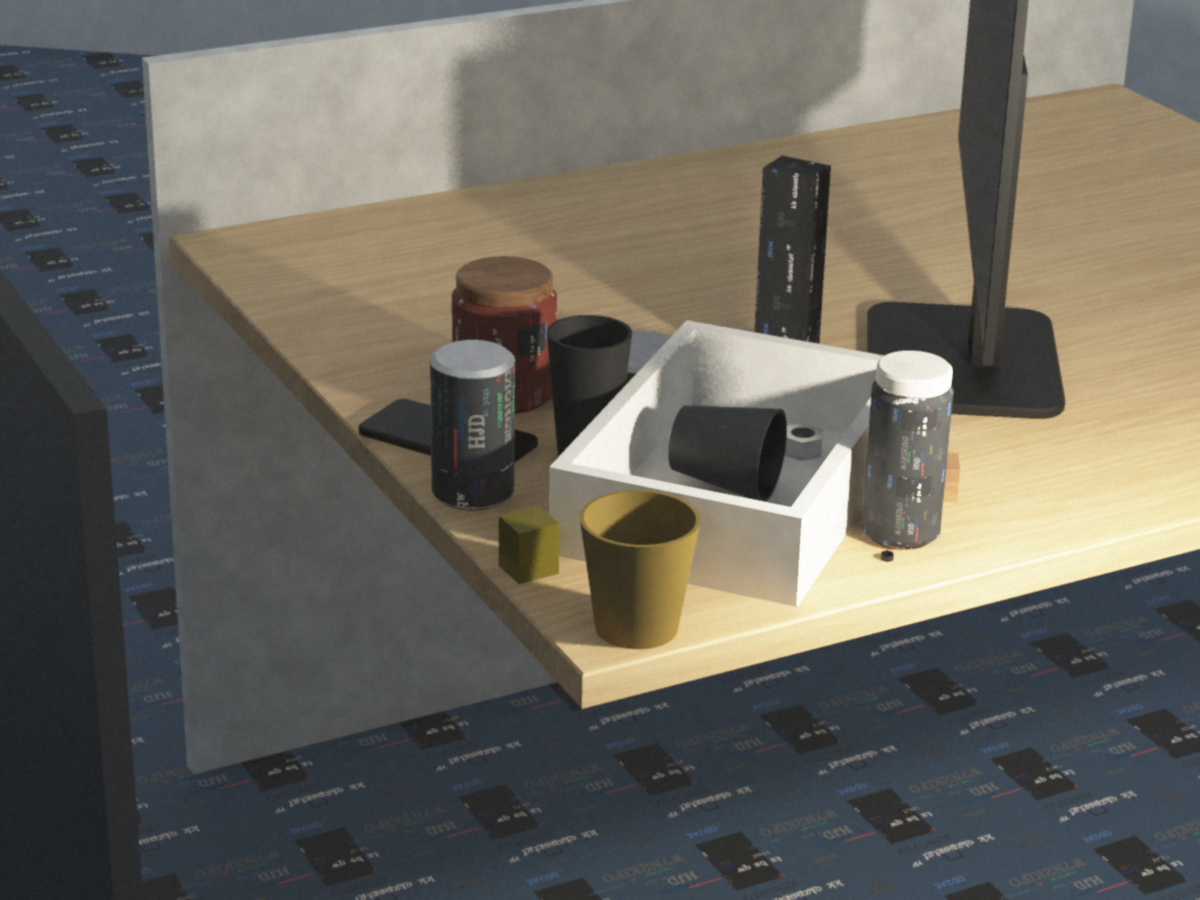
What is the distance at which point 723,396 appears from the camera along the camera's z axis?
7.124 ft

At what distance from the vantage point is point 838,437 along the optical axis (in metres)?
2.136

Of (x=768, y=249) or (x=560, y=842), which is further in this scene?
(x=560, y=842)

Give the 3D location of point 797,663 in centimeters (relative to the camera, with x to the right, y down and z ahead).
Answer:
(23.5, 25.4, 302.9)

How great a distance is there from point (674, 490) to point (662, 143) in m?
0.922

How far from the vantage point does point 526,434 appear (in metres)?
2.118

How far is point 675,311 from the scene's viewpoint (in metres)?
2.372

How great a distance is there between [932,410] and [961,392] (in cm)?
29.9

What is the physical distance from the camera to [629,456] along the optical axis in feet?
6.735

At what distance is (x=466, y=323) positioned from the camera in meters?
2.138

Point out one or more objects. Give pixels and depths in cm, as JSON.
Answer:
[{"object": "cup", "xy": [638, 564], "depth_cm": 178.6}, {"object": "block", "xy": [529, 544], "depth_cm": 190.0}]

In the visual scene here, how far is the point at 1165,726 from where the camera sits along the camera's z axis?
115.04 inches

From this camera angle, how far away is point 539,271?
215.9cm

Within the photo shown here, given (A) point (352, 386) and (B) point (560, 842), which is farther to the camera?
(B) point (560, 842)

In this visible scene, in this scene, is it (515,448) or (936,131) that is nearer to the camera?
(515,448)

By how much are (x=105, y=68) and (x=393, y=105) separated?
253.3 centimetres

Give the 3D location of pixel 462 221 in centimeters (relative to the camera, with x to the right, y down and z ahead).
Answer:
(-13.9, -23.0, 256.4)

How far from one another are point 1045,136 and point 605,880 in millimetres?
951
